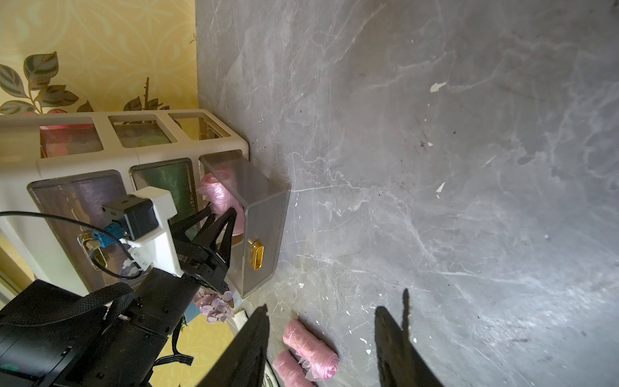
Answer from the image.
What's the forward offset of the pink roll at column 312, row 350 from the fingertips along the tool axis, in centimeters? 13
